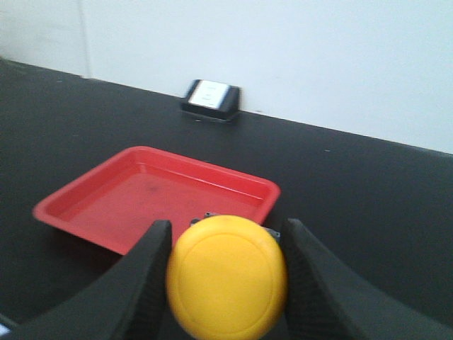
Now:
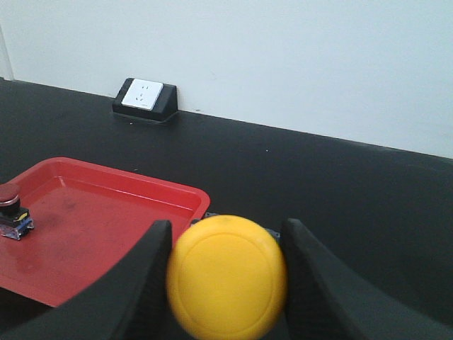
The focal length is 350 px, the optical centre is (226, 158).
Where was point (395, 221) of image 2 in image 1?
out of view
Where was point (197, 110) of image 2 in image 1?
[258, 111]
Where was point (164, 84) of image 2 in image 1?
[230, 86]
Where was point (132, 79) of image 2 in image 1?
[199, 80]
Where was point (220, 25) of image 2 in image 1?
[287, 32]
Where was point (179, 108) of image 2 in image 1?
[240, 109]
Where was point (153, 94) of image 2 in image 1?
[219, 94]
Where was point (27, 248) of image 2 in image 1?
[121, 221]
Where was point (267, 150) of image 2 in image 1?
[327, 151]
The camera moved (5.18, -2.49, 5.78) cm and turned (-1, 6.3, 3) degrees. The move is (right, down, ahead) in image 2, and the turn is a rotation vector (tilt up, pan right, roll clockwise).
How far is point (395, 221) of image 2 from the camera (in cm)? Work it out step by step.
Same point in image 1: out of view, so can't triangulate
Depth ≈ 59.5 cm
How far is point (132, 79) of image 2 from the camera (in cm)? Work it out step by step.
Same point in image 1: (199, 80)
Lens distortion: small
With the camera's turn undone = (199, 80) rotated by (1, -6.3, -3) degrees = (155, 75)
Parallax in x = 155 - 132 = 23 px
Pixels from centre = 155 - 226 = -71 px
Depth = (focal length * move right - pixels from centre * move ahead) / parallax = (350 * 5.18 - (-71) * 5.78) / 23 = (1813 - (-410.38)) / 23 = 2223.38 / 23 = 96.7 cm
